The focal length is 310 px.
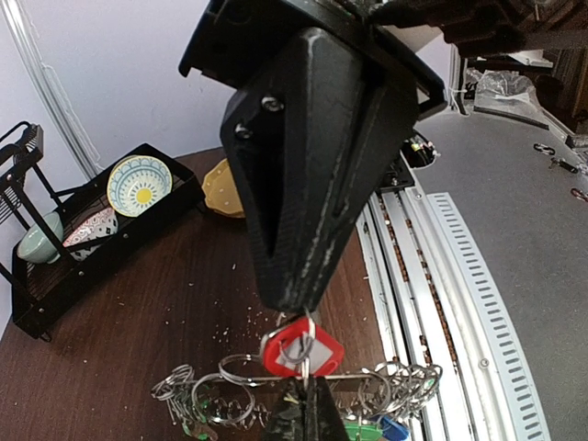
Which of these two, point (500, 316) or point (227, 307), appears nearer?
point (500, 316)

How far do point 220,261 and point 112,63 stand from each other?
56.9 cm

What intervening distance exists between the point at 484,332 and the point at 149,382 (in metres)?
0.405

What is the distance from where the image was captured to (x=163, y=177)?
0.525m

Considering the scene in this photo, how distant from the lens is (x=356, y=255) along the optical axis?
411 millimetres

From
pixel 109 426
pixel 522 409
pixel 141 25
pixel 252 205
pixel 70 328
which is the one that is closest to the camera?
pixel 252 205

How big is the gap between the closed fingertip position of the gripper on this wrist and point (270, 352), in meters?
0.017

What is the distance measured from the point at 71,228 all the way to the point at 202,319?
0.441 m

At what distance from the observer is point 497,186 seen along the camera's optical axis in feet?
1.494

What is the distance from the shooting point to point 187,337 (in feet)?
1.181

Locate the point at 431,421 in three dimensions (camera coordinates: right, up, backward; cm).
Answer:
(12.7, -19.0, -24.9)

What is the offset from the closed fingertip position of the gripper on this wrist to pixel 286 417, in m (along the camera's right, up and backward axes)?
(-0.005, 0.005, 0.026)

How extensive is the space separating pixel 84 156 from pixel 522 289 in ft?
3.398

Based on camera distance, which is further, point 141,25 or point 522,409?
point 141,25

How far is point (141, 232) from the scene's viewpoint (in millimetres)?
451

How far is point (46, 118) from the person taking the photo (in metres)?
0.587

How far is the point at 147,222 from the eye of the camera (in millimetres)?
450

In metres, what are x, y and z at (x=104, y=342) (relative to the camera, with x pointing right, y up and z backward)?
(-0.290, -0.164, -0.367)

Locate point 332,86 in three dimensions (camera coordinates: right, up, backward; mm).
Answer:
(8, 38, -77)

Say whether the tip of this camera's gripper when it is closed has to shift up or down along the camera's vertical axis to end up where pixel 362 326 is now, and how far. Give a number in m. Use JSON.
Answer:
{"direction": "down", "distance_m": 0.059}

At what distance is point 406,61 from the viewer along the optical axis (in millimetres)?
100

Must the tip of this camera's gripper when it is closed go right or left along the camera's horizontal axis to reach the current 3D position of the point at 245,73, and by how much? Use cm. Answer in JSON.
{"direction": "left", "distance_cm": 2.2}

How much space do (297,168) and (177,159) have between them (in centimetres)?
70.9

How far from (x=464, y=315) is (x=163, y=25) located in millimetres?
764

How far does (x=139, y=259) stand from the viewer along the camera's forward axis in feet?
1.548

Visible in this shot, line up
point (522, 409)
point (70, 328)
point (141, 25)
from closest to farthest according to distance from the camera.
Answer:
1. point (522, 409)
2. point (70, 328)
3. point (141, 25)

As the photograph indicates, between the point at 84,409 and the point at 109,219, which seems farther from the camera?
the point at 109,219
